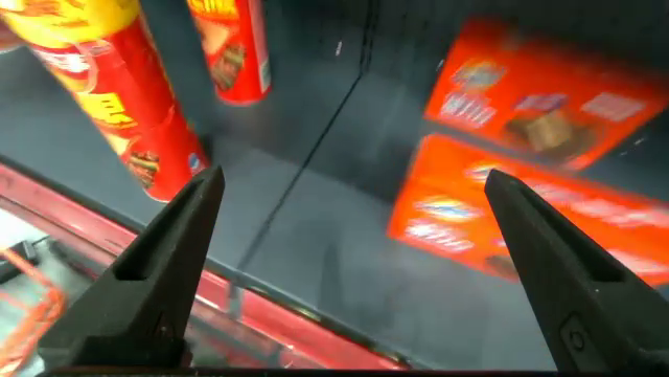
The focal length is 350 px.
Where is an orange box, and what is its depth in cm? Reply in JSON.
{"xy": [551, 100], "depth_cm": 35.0}
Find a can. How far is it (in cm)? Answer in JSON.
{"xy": [228, 19], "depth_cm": 31.6}
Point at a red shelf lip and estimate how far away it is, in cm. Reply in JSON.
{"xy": [75, 224], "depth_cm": 34.0}
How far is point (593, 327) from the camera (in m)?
0.072
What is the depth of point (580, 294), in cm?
7.5
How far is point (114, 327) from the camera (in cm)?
6.4
